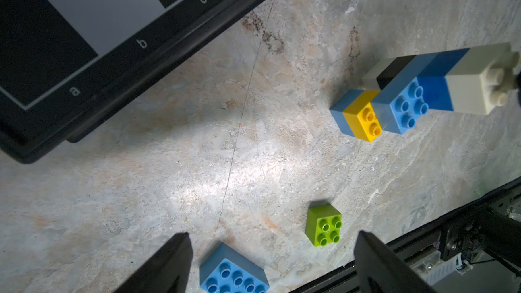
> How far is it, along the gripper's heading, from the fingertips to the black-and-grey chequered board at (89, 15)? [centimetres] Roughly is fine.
In the pointing direction, the distance still to close between the jaws and the black-and-grey chequered board at (89, 15) is 4 cm.
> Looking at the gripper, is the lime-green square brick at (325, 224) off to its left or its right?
To line up with the lime-green square brick at (325, 224), the gripper must shift right.
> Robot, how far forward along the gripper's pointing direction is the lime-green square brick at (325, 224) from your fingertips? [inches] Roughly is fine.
In the gripper's forward direction, the gap from the tips to the lime-green square brick at (325, 224) measures 3 in.
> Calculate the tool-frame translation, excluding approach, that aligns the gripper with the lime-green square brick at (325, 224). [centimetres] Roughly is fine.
In the gripper's own frame, pointing the fingers straight at the lime-green square brick at (325, 224) calls for a shift of 6 cm right and 8 cm down.
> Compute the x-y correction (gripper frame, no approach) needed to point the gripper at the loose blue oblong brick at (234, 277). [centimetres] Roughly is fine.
The alignment correction needed for the loose blue oblong brick at (234, 277) in the gripper's own frame is 3 cm left and 10 cm down.
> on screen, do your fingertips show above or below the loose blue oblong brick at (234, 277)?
In the picture, the fingertips are above the loose blue oblong brick at (234, 277).
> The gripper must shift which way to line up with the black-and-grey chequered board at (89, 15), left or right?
From the hand's current position, the black-and-grey chequered board at (89, 15) is to the left.
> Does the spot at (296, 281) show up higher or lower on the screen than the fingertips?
In the image, the spot at (296, 281) appears lower than the fingertips.
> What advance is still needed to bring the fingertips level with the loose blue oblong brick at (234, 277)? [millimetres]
In the pointing direction, the distance still to close between the jaws and the loose blue oblong brick at (234, 277) is 37 mm.
